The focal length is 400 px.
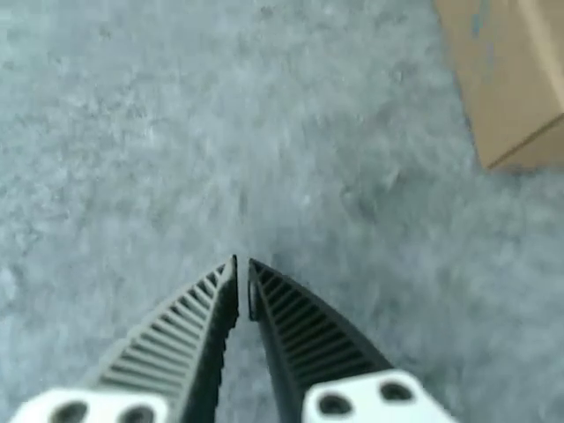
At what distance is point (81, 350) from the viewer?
0.170 m

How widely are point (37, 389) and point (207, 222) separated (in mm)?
98

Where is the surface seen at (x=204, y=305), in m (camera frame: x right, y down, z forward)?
(-0.022, 0.026, 0.112)

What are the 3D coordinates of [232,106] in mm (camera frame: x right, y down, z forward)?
(-26, -57, 210)

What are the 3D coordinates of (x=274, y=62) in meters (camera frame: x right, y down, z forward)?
(-0.004, -0.084, 0.221)

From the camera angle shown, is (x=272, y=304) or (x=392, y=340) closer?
(x=272, y=304)

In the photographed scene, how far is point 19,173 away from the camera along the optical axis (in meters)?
0.196

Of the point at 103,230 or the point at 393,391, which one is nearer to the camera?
the point at 393,391

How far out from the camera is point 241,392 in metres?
0.164

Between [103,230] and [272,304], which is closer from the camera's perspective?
[272,304]

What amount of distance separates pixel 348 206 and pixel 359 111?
5.4 cm

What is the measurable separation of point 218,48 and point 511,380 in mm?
216

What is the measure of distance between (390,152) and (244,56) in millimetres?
97

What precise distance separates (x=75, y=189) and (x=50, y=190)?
0.012 m

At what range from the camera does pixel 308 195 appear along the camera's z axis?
0.633ft

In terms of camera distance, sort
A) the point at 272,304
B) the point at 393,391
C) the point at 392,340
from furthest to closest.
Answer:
the point at 392,340
the point at 272,304
the point at 393,391

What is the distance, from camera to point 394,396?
77 millimetres

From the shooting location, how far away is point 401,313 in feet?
0.572

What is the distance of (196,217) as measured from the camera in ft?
0.622

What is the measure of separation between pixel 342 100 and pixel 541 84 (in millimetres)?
89

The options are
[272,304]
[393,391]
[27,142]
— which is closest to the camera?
[393,391]

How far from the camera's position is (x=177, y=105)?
21.0 cm

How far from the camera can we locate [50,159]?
19.9cm
